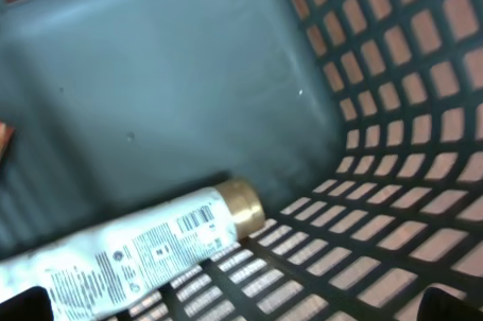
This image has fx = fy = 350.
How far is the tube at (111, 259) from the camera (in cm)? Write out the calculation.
Real size ≈ 6.1 cm
Opposite edges: (99, 225), (128, 307)
Size in the image = √((128 − 99)² + (307 − 225)²) = 87 px
Depth = focal length × real size ÷ size in the image = 350 × 6.1 ÷ 87 = 24.5 cm
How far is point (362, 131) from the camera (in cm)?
30.5
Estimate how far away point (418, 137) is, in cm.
25.2
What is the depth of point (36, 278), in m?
0.227
